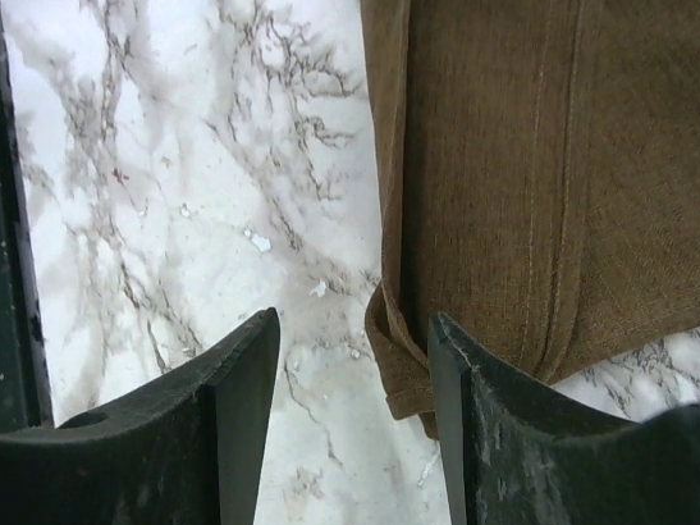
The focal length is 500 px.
Has the point at (567, 329) got more than 7.7 cm of space between it and the camera?
yes
How far does the camera sit from the point at (141, 236) in centimeters? Just the number.
28.8
Taking the point at (396, 405) as the closer one, how much farther is the point at (358, 100) in centimeters? Just the number.
5.0
